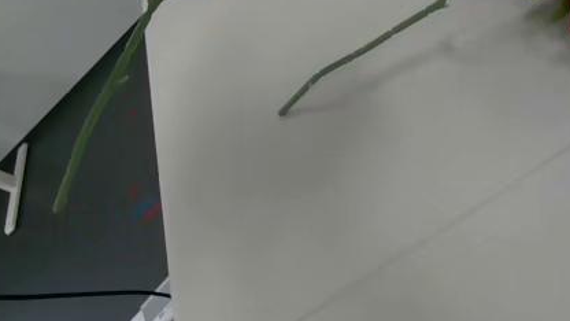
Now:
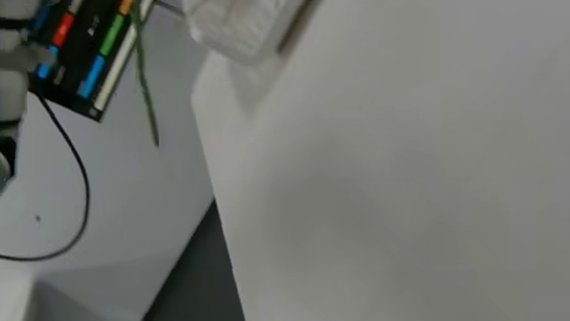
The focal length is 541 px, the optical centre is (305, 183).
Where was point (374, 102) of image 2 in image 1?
[387, 43]
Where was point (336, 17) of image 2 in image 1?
out of view
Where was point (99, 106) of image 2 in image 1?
out of view
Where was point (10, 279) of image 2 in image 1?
out of view
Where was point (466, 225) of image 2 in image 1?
[479, 257]
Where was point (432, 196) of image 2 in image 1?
[441, 200]
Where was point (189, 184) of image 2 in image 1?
[103, 9]
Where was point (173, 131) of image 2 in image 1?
out of view
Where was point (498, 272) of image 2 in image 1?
out of view
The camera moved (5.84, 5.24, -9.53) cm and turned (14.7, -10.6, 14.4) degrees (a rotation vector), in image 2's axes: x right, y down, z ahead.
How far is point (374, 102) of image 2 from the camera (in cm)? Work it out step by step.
In image 1: (387, 43)
Lens distortion: small
With the camera's turn undone = (387, 43) rotated by (-14.7, 10.6, -14.4) degrees = (467, 153)
Shift in x = 467 - 374 = 93 px
Pixels from centre = 467 - 305 = 162 px
Depth = (focal length * move right - pixels from centre * move ahead) / shift = (541 * 5.84 - 162 * (-9.53)) / 93 = (3159.44 - (-1543.86)) / 93 = 4703.3 / 93 = 50.6 cm
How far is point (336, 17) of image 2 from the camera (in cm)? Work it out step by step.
In image 1: out of view, so can't triangulate
Depth by eye: about 65.8 cm
